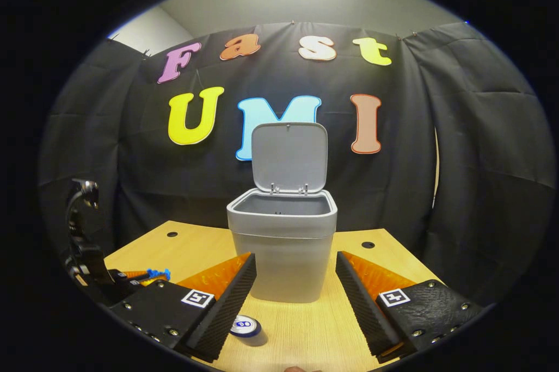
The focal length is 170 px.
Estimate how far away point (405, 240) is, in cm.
72.6
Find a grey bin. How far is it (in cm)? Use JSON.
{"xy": [290, 193], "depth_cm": 45.6}
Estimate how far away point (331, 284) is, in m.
0.386
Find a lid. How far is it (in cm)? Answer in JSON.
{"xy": [288, 142], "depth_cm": 41.3}
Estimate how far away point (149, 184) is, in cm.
66.7
